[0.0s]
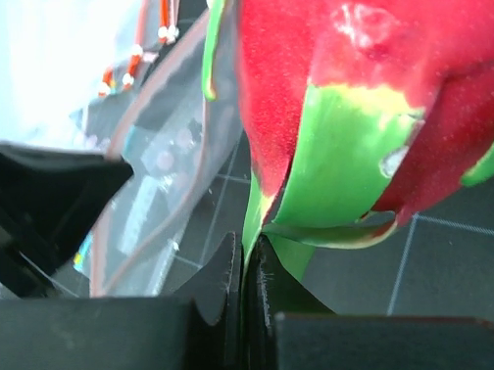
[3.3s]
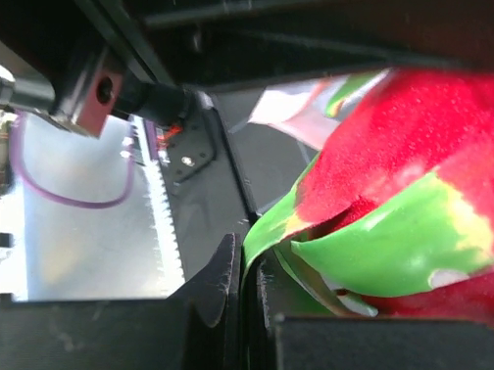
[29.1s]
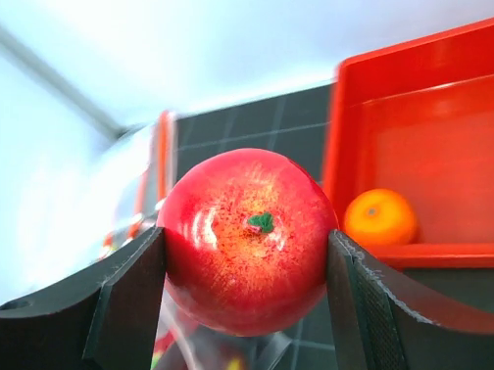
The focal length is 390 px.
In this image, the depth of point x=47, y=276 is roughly 74.9 cm.
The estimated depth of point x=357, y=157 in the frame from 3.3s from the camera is 9.2 cm.
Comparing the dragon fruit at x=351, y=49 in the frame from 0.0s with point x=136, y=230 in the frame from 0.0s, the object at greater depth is point x=136, y=230 in the frame from 0.0s.
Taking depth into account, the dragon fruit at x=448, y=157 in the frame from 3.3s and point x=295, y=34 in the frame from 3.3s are 4.1 cm apart.
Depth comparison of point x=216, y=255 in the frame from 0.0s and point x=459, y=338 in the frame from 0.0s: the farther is point x=216, y=255 in the frame from 0.0s.
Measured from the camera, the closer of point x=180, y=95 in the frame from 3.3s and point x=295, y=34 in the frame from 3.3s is point x=295, y=34 in the frame from 3.3s.
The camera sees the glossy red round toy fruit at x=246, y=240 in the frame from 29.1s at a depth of 13.0 cm.
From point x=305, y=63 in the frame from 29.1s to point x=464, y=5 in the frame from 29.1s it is 23.8 cm.
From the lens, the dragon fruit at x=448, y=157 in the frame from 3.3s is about 7.7 cm away.
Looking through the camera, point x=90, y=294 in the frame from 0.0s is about 50.8 cm away.
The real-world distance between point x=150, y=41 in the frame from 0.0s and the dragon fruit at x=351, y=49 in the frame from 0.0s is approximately 58.1 cm.
